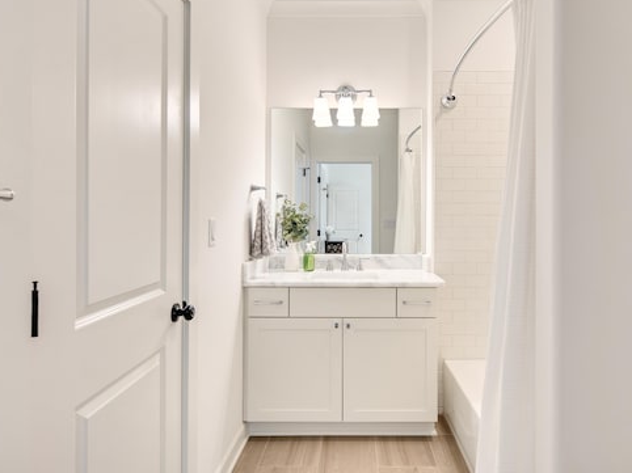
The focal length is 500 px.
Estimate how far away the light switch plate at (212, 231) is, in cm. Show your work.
Opposite edges: (212, 218), (211, 247)
Actual span: about 11.6 cm
Apparent span = sqrt((212 - 211)^2 + (247 - 218)^2) = 29 px
Distance from the camera = focal length * actual span / apparent span = 500 * 11.6 / 29 = 200.0 cm
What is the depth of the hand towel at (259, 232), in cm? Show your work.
Opposite edges: (261, 198), (258, 258)
Actual span: about 34.1 cm
Apparent span = sqrt((261 - 258)^2 + (258 - 198)^2) = 60 px
Distance from the camera = focal length * actual span / apparent span = 500 * 34.1 / 60 = 284.2 cm
